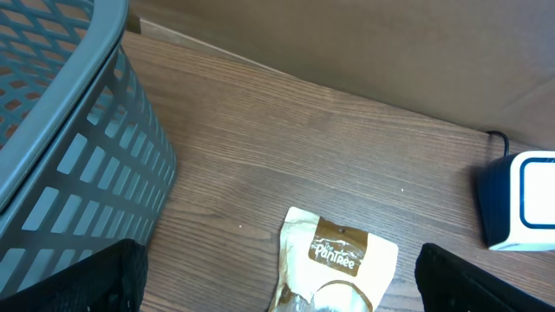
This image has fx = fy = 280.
| the basket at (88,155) observed depth | 7.4 in |
| three-part gripper move to the brown snack bag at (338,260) | Right by 3.0 in, down by 8.0 in and forward by 7.5 in |
| the basket L/R of the gripper | Left |
